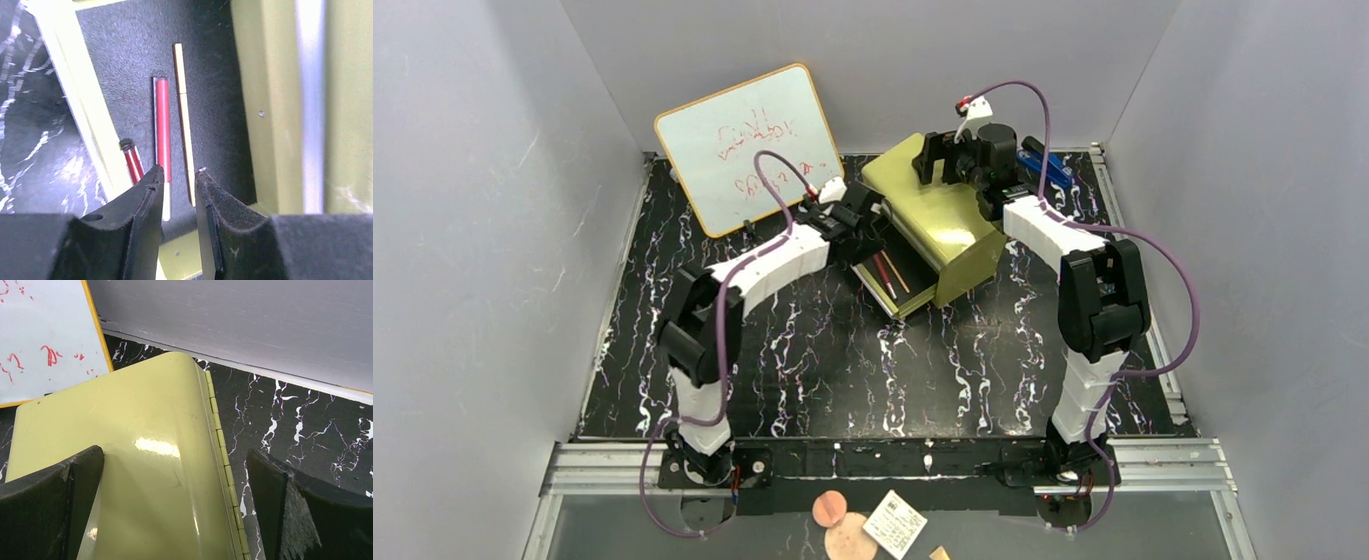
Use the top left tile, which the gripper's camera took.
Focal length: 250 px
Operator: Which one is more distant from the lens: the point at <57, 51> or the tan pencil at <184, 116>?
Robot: the tan pencil at <184, 116>
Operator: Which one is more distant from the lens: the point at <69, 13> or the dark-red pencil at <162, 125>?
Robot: the dark-red pencil at <162, 125>
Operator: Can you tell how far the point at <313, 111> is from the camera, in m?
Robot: about 0.130 m
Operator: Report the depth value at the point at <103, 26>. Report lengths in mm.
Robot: about 189 mm
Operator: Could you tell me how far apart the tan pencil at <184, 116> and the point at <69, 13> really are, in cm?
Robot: about 12.3 cm
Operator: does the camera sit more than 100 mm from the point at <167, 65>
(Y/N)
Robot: Y
